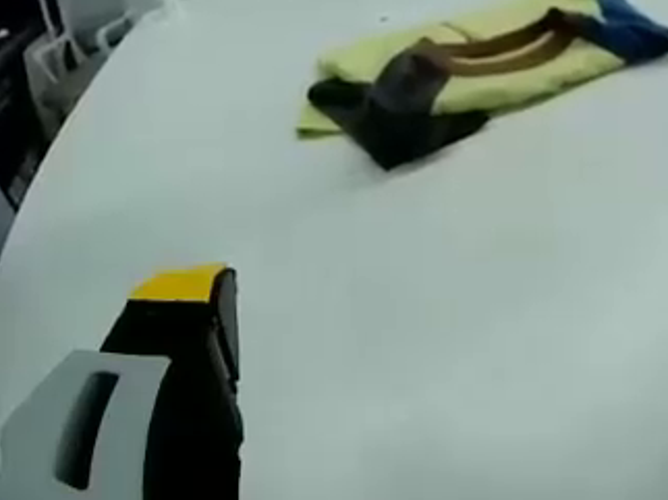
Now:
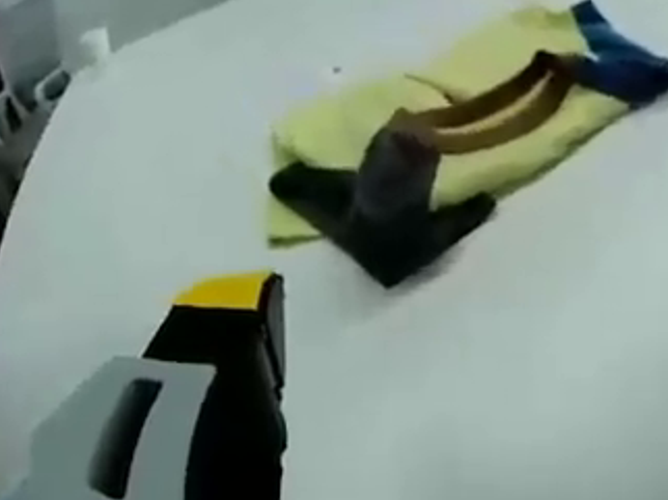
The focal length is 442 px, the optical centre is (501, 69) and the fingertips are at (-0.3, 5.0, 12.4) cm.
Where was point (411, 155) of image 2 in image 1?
[424, 71]
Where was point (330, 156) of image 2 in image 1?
[361, 72]
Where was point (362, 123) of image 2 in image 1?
[391, 49]
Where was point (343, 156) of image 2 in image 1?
[370, 72]
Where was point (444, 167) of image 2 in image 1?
[451, 84]
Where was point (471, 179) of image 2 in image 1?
[472, 97]
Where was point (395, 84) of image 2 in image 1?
[429, 28]
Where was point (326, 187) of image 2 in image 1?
[351, 95]
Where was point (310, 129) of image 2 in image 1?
[349, 56]
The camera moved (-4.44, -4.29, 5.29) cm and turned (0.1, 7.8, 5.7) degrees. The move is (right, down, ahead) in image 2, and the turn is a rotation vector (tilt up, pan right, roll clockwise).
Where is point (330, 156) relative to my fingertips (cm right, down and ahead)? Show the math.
Match in image 1: (361, 72)
Lens distortion: too large to triangulate
Depth by eye ≈ 29.2 cm
Right of the camera ≈ -12.0 cm
Down from the camera ≈ 6.1 cm
From the fingertips = (right, down, depth) - fingertips = (-12.0, 6.1, 29.2) - (-0.3, 5.0, 12.4) = (-11.7, 1.1, 16.8) cm
Would the fingertips close on that exact spot? no
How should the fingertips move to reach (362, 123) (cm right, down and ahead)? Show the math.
Match in image 1: (391, 49)
Lens distortion: small
Without the rotation = (391, 49) rotated by (-0.1, -7.8, -5.7) degrees = (323, 63)
Parallax in y = 63 - 123 = -60 px
Pixels from centre = 63 - 69 = -6 px
Depth = (focal length · move down - pixels from centre · move ahead) / parallax = (442 · (-4.29) - (-6) · 5.29) / (-60) = (-1896.18 - (-31.74)) / (-60) = -1864.44 / (-60) = 31.1 cm
Right of the camera ≈ -10.2 cm
Down from the camera ≈ 3.9 cm
From the fingertips = (right, down, depth) - fingertips = (-10.2, 3.9, 31.1) - (-0.3, 5.0, 12.4) = (-9.9, -1.1, 18.7) cm
Would the fingertips close on that exact spot? no
